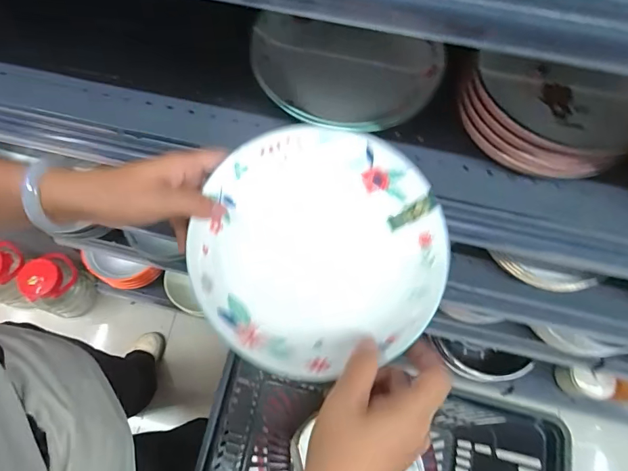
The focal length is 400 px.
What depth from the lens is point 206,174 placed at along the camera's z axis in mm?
320

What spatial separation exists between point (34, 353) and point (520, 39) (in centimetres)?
44.3

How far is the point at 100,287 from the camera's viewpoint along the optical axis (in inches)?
42.34

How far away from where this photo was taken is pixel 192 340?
116.3 cm

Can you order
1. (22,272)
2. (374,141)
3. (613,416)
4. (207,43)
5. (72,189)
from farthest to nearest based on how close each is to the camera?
(613,416), (22,272), (207,43), (374,141), (72,189)

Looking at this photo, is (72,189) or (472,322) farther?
(472,322)

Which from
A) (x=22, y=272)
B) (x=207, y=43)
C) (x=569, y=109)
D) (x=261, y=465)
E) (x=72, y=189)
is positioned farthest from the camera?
(x=22, y=272)

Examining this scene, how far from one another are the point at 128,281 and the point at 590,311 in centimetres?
93.8

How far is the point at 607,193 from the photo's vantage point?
0.437 meters

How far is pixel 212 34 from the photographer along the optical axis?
0.469 m

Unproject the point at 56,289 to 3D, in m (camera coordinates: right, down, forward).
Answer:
(-0.678, 0.141, 0.991)

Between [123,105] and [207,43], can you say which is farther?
[207,43]

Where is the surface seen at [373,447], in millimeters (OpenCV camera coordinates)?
(34, 126, 241)

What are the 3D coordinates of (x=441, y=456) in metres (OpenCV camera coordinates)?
(0.229, 0.402, 0.753)

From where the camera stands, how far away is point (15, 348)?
13.33 inches

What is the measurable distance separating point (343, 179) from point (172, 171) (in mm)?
148

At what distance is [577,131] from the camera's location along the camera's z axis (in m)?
0.408

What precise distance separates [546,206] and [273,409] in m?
0.564

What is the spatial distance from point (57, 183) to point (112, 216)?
4.7cm

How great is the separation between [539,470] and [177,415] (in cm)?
88.6

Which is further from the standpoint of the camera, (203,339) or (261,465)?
(203,339)

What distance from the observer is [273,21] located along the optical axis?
0.441 metres

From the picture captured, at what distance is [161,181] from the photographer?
0.974 feet
